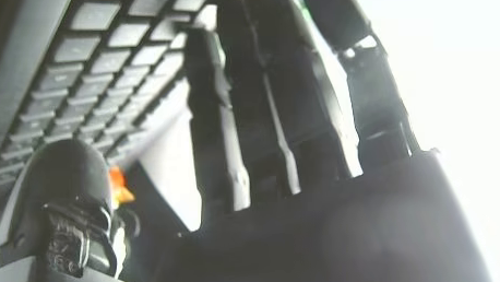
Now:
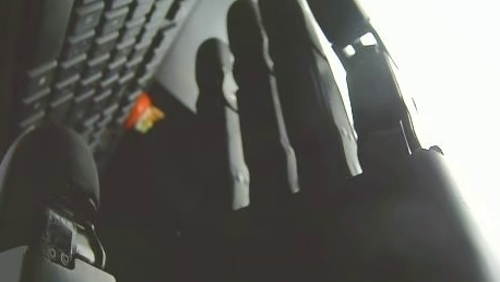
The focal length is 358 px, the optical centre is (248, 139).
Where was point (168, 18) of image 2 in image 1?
[147, 110]
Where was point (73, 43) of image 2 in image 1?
[26, 120]
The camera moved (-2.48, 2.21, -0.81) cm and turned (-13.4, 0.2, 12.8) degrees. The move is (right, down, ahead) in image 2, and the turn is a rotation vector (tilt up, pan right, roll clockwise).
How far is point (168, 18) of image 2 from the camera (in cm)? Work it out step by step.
Same point in image 1: (147, 110)
Lens distortion: small
Corrected for the turn = (147, 110) rotated by (13.4, -0.2, -12.8) degrees = (128, 48)
Parallax in x = 128 − 168 = -40 px
Pixels from centre = 128 − 248 = -120 px
Depth = (focal length × move right − pixels from centre × move ahead) / parallax = (358 × (-2.48) − (-120) × (-0.81)) / (-40) = (-887.84 − 97.2) / (-40) = -985.04 / (-40) = 24.6 cm
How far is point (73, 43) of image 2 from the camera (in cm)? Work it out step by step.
Same point in image 1: (26, 120)
Lens distortion: small
Corrected for the turn = (26, 120) rotated by (13.4, -0.2, -12.8) degrees = (11, 86)
Parallax in x = 11 − 73 = -62 px
Pixels from centre = 11 − 248 = -237 px
Depth = (focal length × move right − pixels from centre × move ahead) / parallax = (358 × (-2.48) − (-237) × (-0.81)) / (-62) = (-887.84 − 191.97) / (-62) = -1079.81 / (-62) = 17.4 cm
